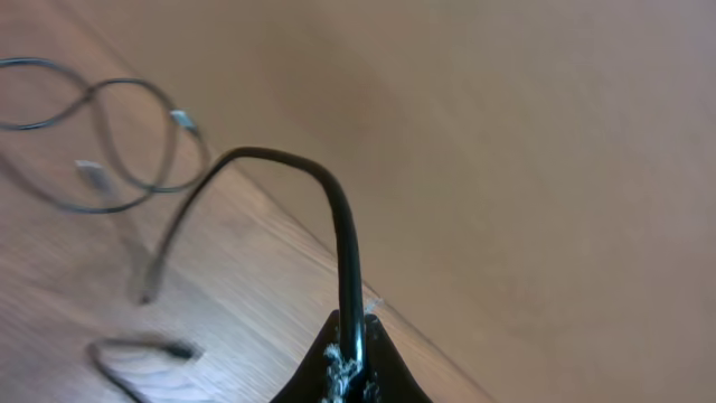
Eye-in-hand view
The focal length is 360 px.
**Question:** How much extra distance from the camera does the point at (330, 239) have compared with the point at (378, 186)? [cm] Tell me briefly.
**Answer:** Looks like 12.4 centimeters.

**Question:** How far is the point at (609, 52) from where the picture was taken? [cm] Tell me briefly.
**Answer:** That's 24.9 centimeters.

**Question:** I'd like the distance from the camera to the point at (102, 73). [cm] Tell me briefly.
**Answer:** It's roughly 49.1 centimeters from the lens.

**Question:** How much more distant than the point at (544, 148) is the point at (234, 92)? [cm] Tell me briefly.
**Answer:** Roughly 9.6 centimeters.

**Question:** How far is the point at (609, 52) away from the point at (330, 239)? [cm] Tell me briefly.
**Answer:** About 40.7 centimeters, straight-line.

